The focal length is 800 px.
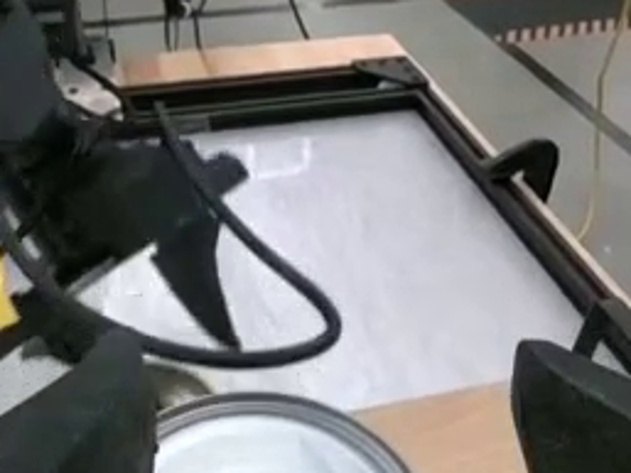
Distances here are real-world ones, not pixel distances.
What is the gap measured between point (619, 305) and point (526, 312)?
0.28 m

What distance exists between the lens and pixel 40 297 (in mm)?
377

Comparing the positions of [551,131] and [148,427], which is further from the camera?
[551,131]

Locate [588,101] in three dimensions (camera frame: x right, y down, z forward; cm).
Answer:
(93.6, -46.6, 280.7)

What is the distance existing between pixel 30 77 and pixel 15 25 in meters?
0.02

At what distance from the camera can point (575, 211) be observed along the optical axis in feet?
7.48

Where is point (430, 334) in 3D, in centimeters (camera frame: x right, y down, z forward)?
(7.8, 6.8, 55.4)

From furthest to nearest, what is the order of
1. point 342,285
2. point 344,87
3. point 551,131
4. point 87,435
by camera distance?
point 551,131 > point 344,87 > point 342,285 > point 87,435

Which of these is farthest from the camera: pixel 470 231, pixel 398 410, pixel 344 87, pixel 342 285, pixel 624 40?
pixel 624 40

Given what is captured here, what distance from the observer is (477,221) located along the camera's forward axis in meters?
0.66

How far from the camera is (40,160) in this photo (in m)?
0.38

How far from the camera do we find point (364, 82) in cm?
82.2

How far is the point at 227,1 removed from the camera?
334.4 centimetres

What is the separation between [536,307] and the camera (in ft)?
1.92

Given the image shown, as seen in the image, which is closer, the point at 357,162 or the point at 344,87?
the point at 357,162

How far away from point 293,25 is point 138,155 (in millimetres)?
2917

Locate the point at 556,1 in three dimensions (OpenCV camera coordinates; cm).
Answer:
(104.5, -102.9, 353.6)

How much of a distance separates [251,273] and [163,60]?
349 millimetres

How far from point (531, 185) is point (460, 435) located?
0.44m

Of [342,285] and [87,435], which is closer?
[87,435]

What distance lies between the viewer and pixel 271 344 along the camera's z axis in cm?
53.7

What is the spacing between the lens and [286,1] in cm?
337.9
